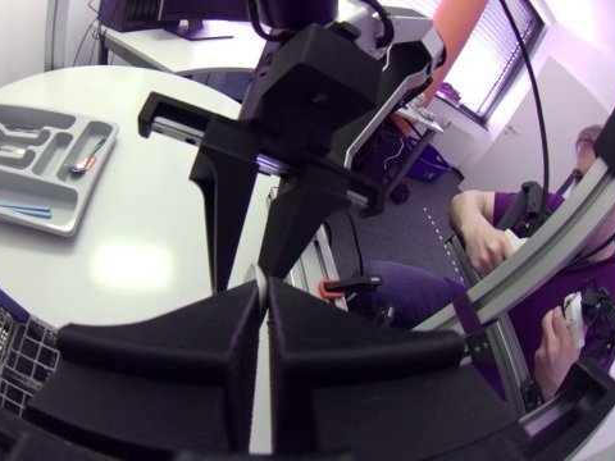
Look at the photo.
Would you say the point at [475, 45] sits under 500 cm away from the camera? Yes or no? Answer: Yes.
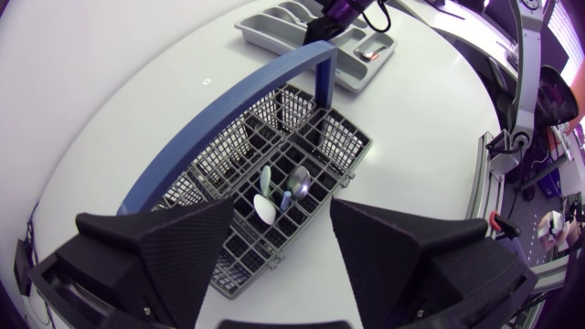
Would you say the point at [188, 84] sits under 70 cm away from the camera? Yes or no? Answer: Yes.
